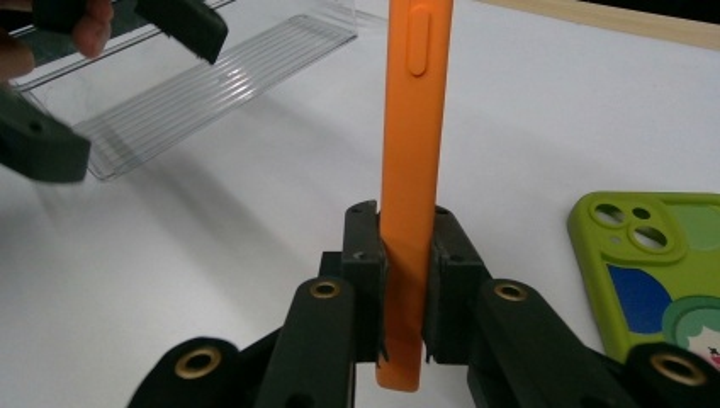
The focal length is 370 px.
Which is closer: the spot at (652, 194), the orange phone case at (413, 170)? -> The orange phone case at (413, 170).
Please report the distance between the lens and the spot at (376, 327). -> 7.8 centimeters.
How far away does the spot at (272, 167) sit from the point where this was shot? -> 23.5 centimeters.
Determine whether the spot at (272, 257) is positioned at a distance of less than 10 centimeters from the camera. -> No.
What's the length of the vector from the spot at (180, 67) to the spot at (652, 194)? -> 37.5 centimeters.
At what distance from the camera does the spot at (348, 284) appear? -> 7.2 centimeters.
